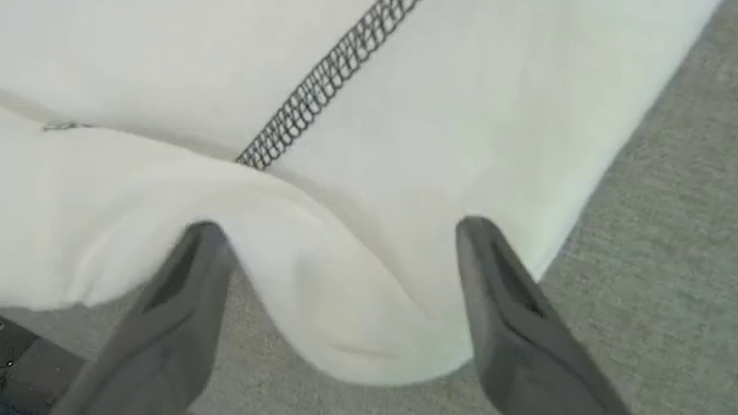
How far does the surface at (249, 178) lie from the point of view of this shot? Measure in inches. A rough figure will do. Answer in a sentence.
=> Looking through the camera, the surface at (249, 178) is about 5in away.
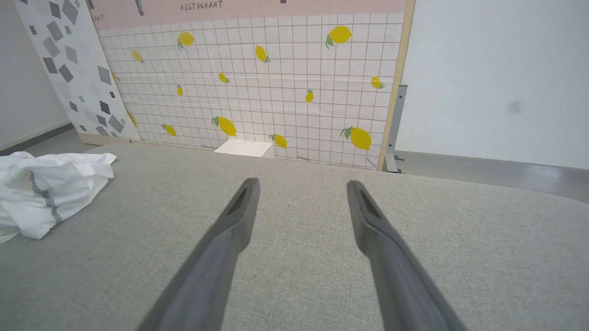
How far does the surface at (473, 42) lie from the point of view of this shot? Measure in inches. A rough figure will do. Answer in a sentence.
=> Looking through the camera, the surface at (473, 42) is about 31in away.
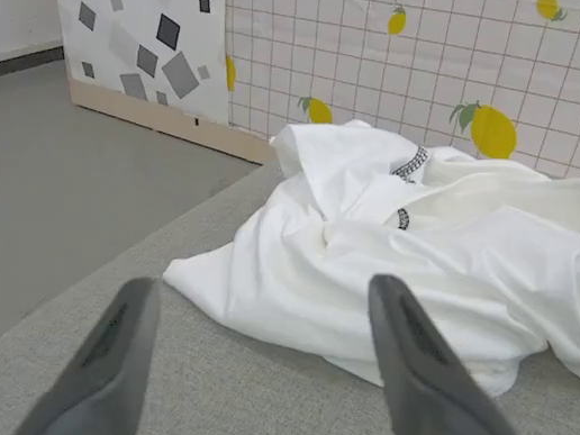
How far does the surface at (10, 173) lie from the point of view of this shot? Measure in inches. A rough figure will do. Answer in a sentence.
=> Looking through the camera, the surface at (10, 173) is about 50in away.
